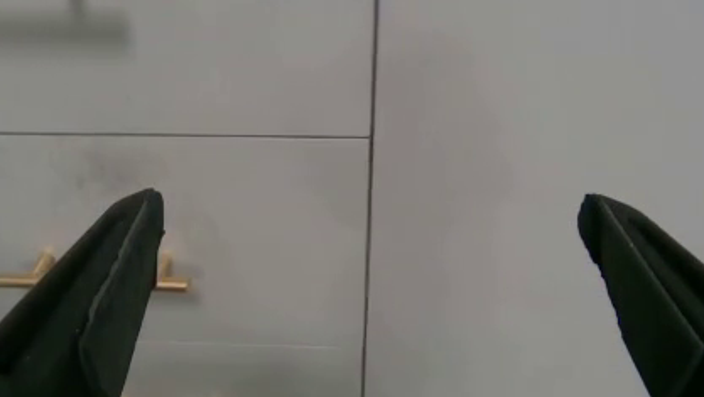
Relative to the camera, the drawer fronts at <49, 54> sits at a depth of 300 mm.
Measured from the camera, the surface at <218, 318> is 459 mm away.
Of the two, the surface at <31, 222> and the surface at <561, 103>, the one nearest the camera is the surface at <561, 103>.
